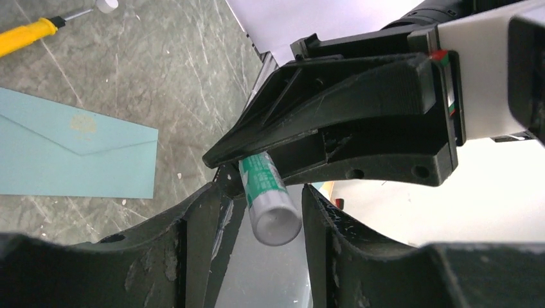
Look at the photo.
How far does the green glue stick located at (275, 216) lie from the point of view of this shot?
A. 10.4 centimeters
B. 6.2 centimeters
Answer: A.
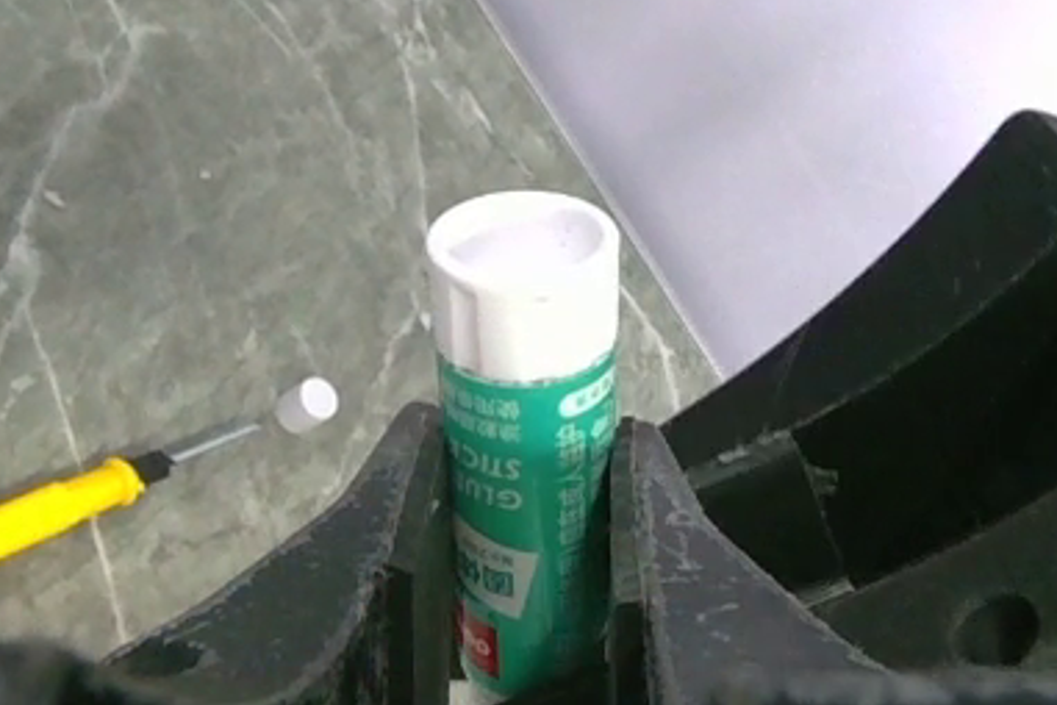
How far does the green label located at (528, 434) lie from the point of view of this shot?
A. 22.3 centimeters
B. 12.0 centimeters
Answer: B.
